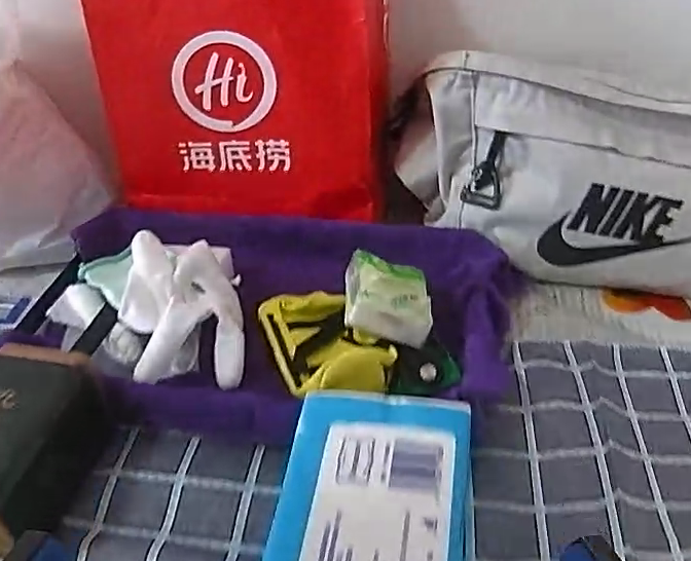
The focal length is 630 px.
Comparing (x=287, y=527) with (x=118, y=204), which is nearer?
(x=287, y=527)

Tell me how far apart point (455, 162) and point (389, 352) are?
0.636 feet

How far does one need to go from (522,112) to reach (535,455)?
0.257 meters

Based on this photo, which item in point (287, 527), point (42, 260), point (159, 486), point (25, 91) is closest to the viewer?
point (287, 527)

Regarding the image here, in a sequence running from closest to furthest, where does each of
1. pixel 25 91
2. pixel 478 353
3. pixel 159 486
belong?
pixel 159 486 → pixel 478 353 → pixel 25 91

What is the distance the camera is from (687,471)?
35.4 cm

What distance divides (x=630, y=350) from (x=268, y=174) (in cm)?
32.1

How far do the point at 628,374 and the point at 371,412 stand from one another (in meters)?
0.221

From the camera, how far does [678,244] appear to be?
470mm

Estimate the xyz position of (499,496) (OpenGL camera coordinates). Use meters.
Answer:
(0.090, -0.123, -0.344)

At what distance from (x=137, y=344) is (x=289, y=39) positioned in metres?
0.252

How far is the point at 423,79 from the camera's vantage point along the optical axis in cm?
51.1

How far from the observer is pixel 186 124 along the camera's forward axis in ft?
1.657

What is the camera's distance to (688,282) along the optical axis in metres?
0.488

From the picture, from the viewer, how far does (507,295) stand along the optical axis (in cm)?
50.6

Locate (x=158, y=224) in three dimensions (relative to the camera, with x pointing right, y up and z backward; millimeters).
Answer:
(-165, 52, -548)

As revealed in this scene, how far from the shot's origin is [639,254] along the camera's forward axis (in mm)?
480

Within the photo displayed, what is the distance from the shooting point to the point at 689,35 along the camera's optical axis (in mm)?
518

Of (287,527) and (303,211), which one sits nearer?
(287,527)

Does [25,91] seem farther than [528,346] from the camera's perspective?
Yes

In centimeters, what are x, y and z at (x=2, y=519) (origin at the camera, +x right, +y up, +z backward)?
(-17.7, -11.9, -27.4)

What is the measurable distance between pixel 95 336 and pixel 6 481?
147mm

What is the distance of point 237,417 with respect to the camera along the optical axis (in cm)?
36.5
